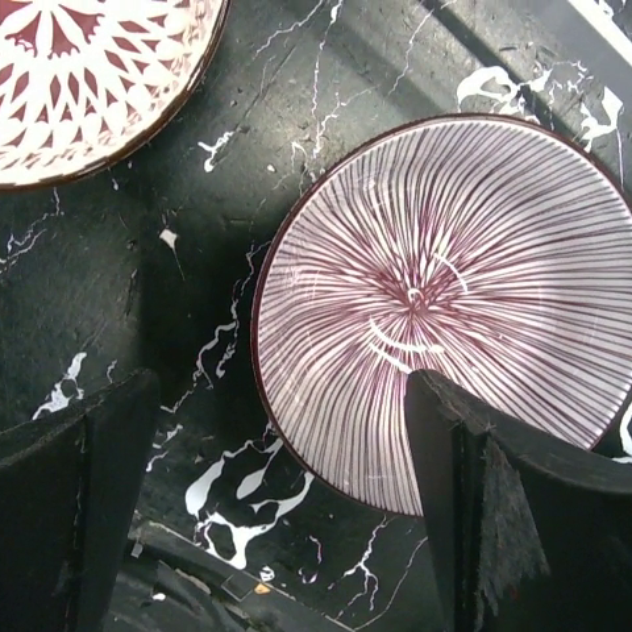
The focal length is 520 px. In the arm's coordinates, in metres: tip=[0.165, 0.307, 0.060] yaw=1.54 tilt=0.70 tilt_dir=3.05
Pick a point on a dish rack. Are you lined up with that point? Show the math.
Dish rack: at (582, 25)
Where the gripper would land if lowered vertically: (282, 379)
Error right in the image ≈ 0.075 m
Error up in the image ≈ 0.093 m
Image right, in the arm's axes = (cos(yaw), sin(yaw)) = (cos(1.54), sin(1.54)) = (0.031, 1.000)
Image up, in the arm's axes = (-sin(yaw), cos(yaw)) = (-1.000, 0.031)
Move = error right · image right + error up · image up = 0.075 · (0.031, 1.000) + 0.093 · (-1.000, 0.031) = (-0.091, 0.078) m
New position = tip + move = (0.165, 0.307) + (-0.091, 0.078) = (0.074, 0.385) m
Distance to move = √((-0.091)² + 0.078²) = 0.120 m
Lined up (within 0.02 m)? 0.120 ≥ 0.02, so no
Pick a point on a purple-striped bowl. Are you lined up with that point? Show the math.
Purple-striped bowl: at (469, 249)
Where the gripper would land if lowered vertically: (282, 379)
Error right in the image ≈ 0.065 m
Error up in the image ≈ 0.036 m
Image right, in the arm's axes = (cos(yaw), sin(yaw)) = (cos(1.54), sin(1.54)) = (0.031, 1.000)
Image up, in the arm's axes = (-sin(yaw), cos(yaw)) = (-1.000, 0.031)
Move = error right · image right + error up · image up = 0.065 · (0.031, 1.000) + 0.036 · (-1.000, 0.031) = (-0.034, 0.066) m
New position = tip + move = (0.165, 0.307) + (-0.034, 0.066) = (0.131, 0.373) m
Distance to move = √((-0.034)² + 0.066²) = 0.074 m
Lined up (within 0.02 m)? 0.074 ≥ 0.02, so no
